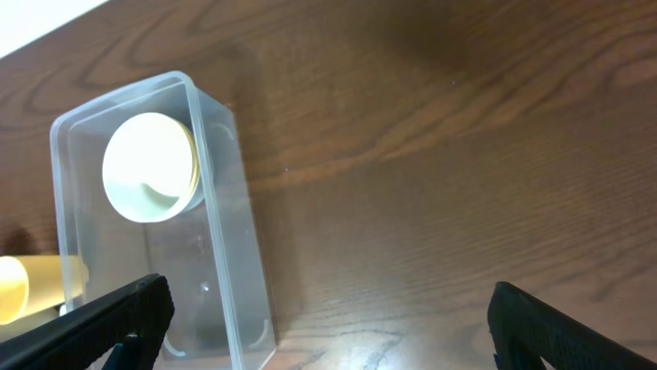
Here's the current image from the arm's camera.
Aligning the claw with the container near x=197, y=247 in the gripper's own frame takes 159 mm to the left and 169 mm down.
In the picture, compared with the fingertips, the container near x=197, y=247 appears higher.
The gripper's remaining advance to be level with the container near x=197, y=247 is 266 mm.
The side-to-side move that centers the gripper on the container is 159 mm to the left.
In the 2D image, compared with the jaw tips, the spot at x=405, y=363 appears lower.
